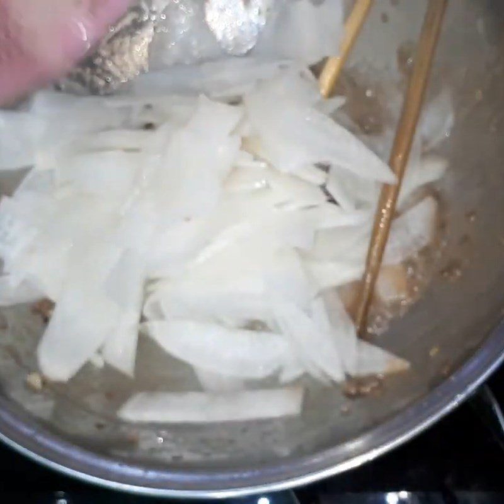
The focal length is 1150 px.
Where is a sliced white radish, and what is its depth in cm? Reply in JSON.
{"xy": [211, 406], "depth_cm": 46.0}
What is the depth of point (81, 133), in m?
0.50
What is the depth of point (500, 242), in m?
0.47
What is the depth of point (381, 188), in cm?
49.4
